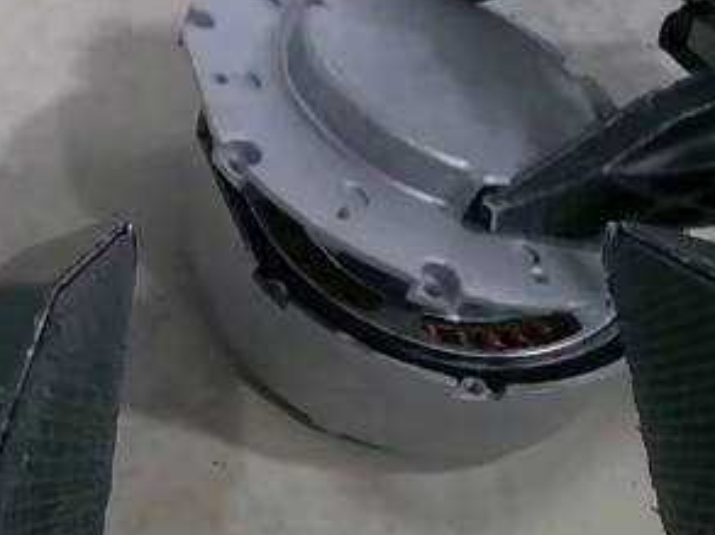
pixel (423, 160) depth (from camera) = 5 in
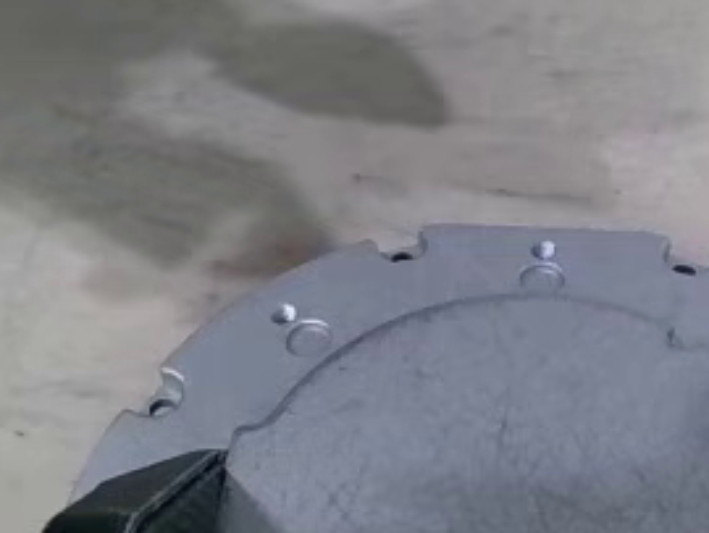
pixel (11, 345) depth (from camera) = 7 in
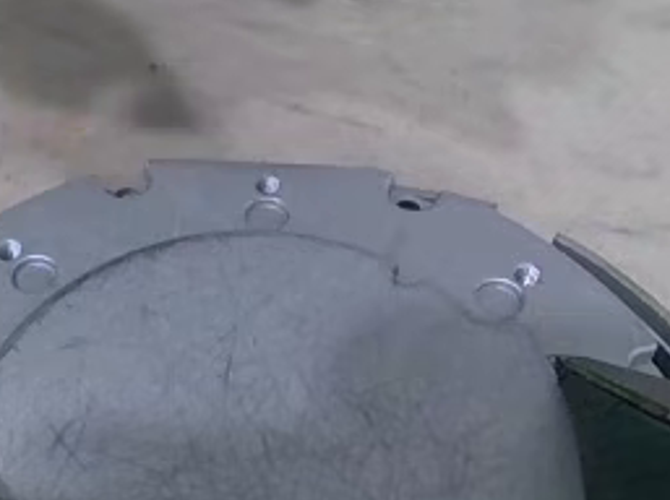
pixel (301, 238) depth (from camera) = 5 in
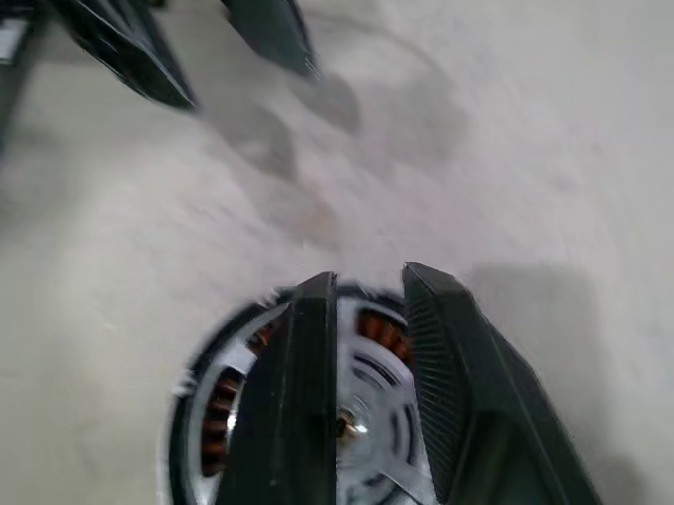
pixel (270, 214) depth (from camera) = 7 in
